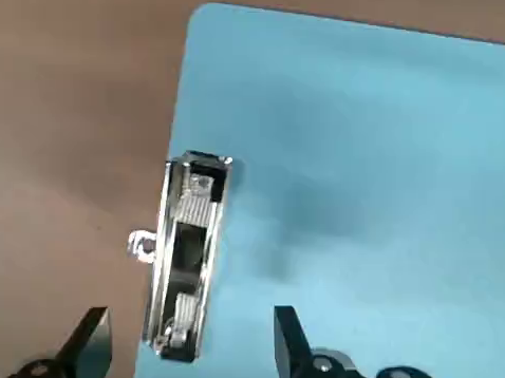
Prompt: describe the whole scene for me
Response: A light blue clipboard lies on a plain brown surface and runs out of frame on the right. Its shiny clip is on the left edge, with a small loop sticking out over the brown surface. The black gripper fingers are open at the bottom of the view, and nothing is held between them.

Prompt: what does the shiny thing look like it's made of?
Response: It looks like silvery, polished metal.

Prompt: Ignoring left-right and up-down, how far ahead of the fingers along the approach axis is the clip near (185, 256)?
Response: About 0.021 m.

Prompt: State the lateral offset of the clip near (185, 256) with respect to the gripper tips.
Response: Left: 0.005 m.

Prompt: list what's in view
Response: A light blue clipboard with a clip on its left edge, a brown surface under it, and the gripper's black fingers at the bottom.

